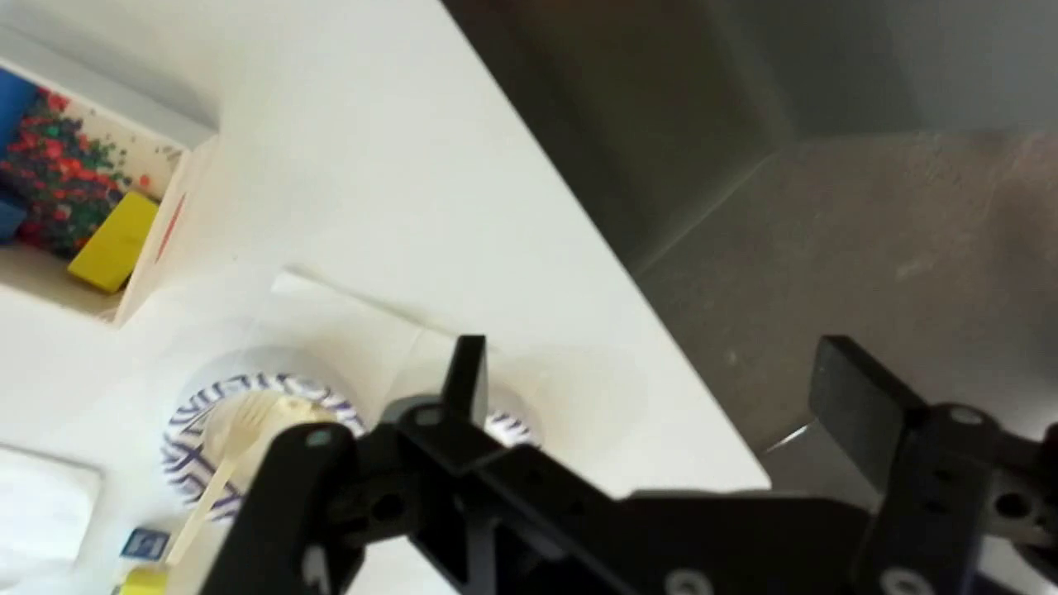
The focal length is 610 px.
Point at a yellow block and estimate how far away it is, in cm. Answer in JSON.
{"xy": [104, 263], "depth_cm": 41.9}
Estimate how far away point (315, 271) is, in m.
0.483
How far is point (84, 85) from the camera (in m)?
0.364
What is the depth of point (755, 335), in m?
1.851
